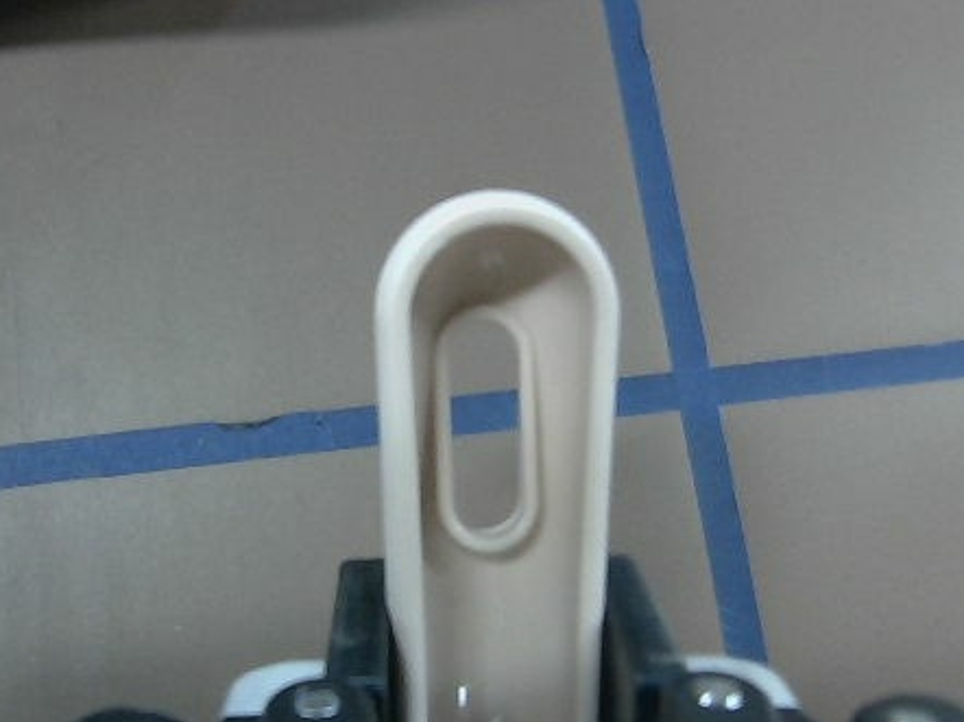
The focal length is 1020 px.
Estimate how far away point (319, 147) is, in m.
0.26
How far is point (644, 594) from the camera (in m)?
0.14
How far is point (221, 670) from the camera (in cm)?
23.0
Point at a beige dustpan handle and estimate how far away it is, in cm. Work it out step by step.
Location: (496, 609)
Edges: (387, 538), (605, 538)
Size in the image = 605 - 387 = 218 px
Actual size ≈ 3.1 cm
Depth = focal length · actual size / size in the image = 1020 · 3.1 / 218 = 14.5 cm
